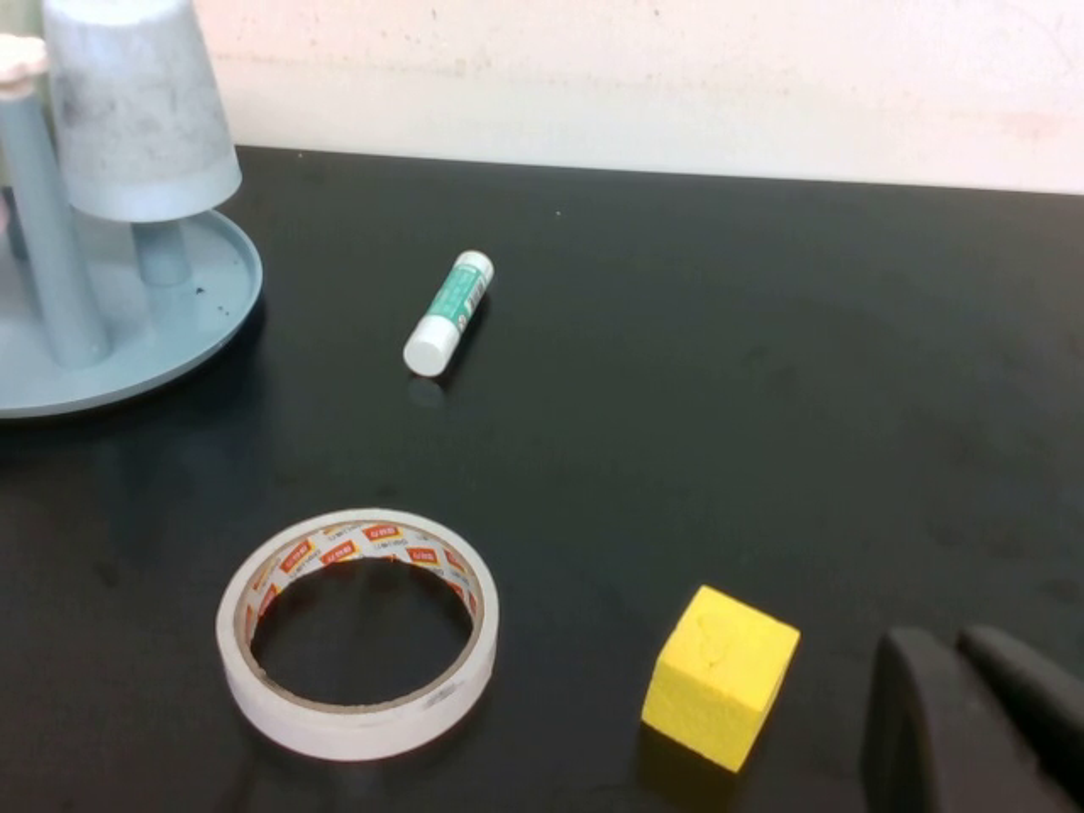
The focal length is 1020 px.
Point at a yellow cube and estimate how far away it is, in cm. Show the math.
Pixel: (724, 676)
Edges: (683, 745), (753, 606)
Size in pixels = sqrt((753 - 683)^2 + (745 - 606)^2) = 156 px
Actual size ≈ 5.0 cm
Depth = focal length * actual size / size in pixels = 1020 * 5.0 / 156 = 32.7 cm
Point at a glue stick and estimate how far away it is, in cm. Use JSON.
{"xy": [449, 312], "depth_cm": 47.9}
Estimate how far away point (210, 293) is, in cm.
49.1
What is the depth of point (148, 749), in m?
0.31
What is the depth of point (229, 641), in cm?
32.4
